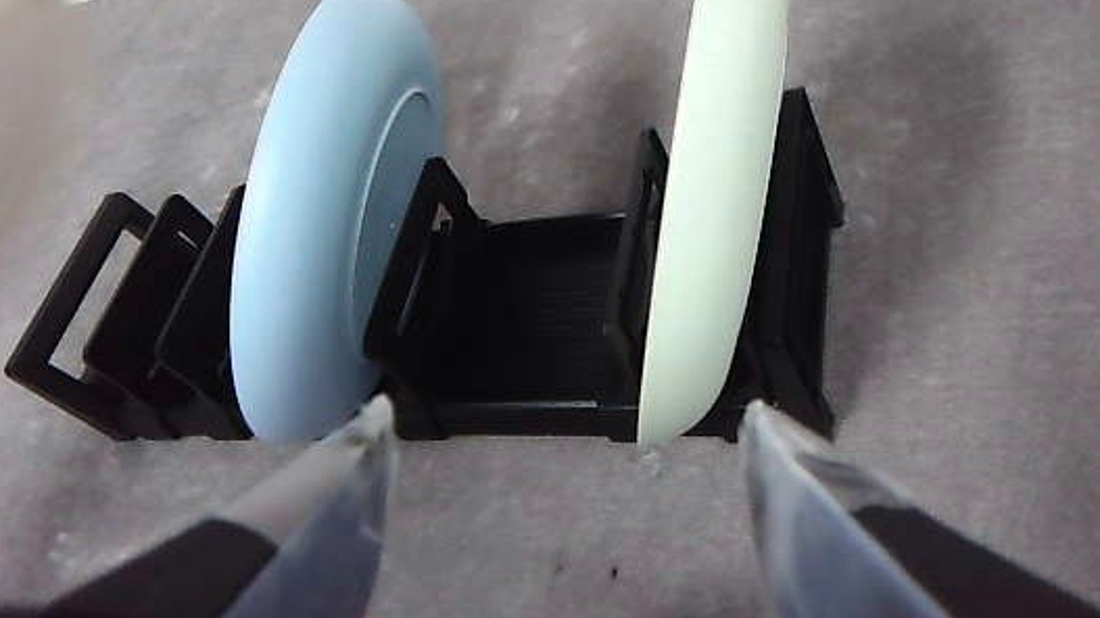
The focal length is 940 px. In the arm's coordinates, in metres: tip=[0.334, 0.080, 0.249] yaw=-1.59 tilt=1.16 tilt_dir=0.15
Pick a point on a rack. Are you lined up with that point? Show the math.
Rack: pixel (516, 303)
Spot straight below the gripper: below the image
Error right in the image ≈ -0.114 m
Error up in the image ≈ 0.234 m
Image right, in the arm's axes = (cos(yaw), sin(yaw)) = (cos(-1.59), sin(-1.59)) = (-0.019, -1.000)
Image up, in the arm's axes = (-sin(yaw), cos(yaw)) = (1.000, -0.019)
Move = error right × image right + error up × image up = -0.114 × (-0.019, -1.000) + 0.234 × (1.000, -0.019) = (0.236, 0.110) m
Goal = tip + move = (0.334, 0.080) + (0.236, 0.110) = (0.570, 0.190) m
Distance to move = √(0.236² + 0.110²) = 0.260 m
Lined up (within 0.02 m)? 0.260 ≥ 0.02, so no
